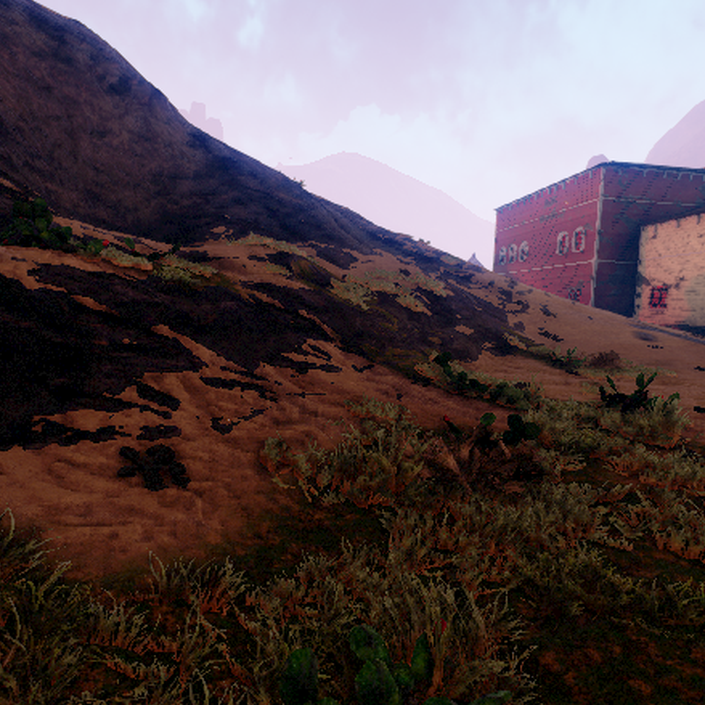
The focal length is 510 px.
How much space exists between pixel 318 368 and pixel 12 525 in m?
4.22

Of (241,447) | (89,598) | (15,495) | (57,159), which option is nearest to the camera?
(89,598)

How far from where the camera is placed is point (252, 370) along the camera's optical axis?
5.27 meters

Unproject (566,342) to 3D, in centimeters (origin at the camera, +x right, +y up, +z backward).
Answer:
(650, 27, -1550)

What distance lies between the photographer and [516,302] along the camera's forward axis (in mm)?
18873

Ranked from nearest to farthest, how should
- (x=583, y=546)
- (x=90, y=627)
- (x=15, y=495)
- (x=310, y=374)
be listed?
(x=90, y=627) → (x=15, y=495) → (x=583, y=546) → (x=310, y=374)

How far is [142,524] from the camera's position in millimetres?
2587

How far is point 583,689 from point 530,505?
1.49 meters

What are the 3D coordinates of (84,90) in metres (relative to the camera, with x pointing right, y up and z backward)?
(-7.38, 7.19, -14.63)

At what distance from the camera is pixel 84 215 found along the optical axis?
12192 millimetres

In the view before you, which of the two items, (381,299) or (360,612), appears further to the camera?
(381,299)

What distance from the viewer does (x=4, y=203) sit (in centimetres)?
753

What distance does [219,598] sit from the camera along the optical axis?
2192mm

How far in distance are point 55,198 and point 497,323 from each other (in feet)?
37.3

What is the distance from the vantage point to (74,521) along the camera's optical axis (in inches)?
97.7

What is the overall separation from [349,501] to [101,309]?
2875 millimetres

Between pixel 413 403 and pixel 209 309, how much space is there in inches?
104

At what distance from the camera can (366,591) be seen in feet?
7.33

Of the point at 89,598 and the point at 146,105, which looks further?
the point at 146,105

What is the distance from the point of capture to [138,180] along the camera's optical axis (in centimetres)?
1476

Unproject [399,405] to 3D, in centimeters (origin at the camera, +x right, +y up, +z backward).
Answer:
(52, -59, -562)

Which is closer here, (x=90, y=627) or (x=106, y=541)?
(x=90, y=627)

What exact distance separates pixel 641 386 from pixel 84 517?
6.98 meters
